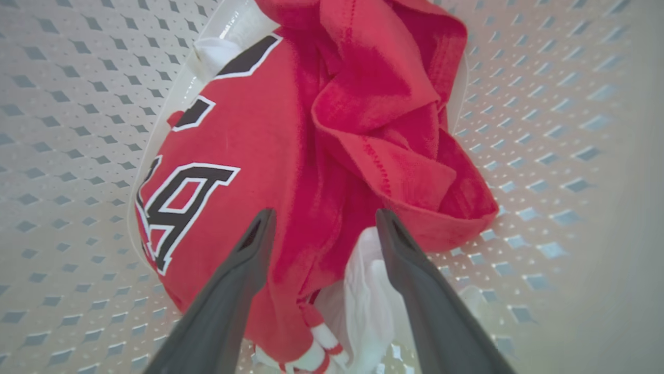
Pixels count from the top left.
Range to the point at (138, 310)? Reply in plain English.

13.7cm, roughly.

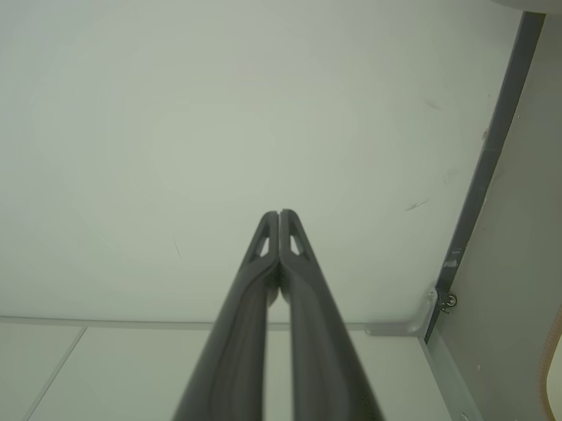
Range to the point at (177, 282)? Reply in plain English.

96.5cm, roughly.

